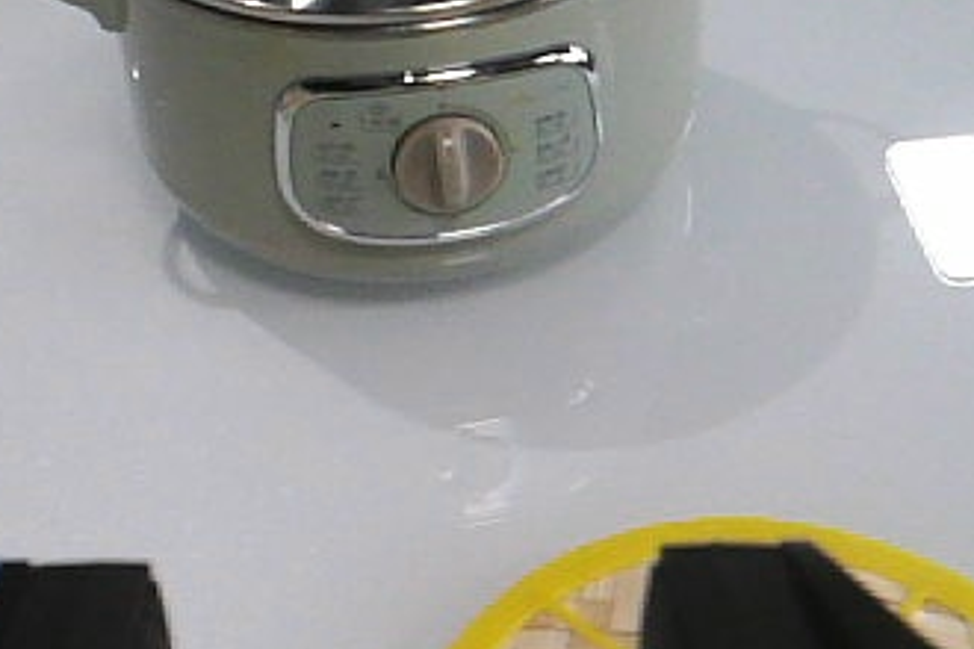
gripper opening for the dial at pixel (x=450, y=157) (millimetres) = 41
